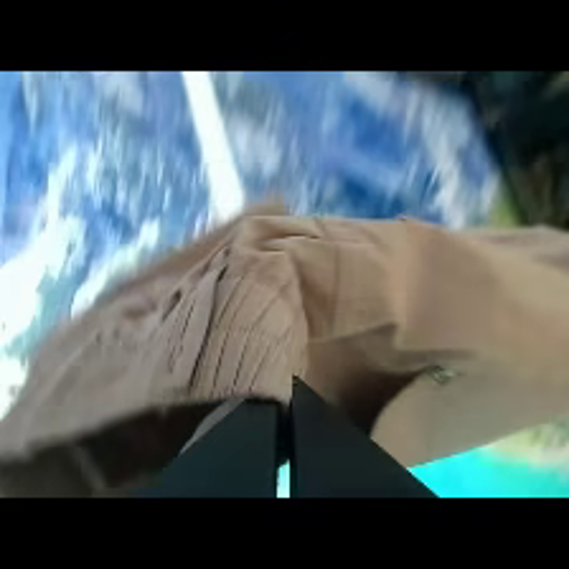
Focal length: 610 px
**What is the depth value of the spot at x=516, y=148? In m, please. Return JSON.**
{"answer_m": 0.934}

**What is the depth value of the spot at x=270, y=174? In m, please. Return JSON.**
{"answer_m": 0.599}

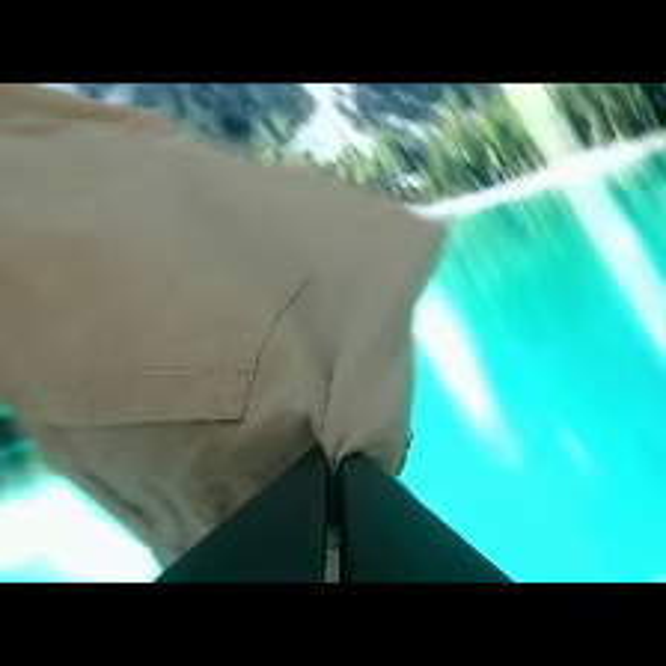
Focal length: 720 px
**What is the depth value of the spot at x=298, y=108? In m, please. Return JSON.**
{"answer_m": 0.479}

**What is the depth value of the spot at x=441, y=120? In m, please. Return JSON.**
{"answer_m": 0.493}

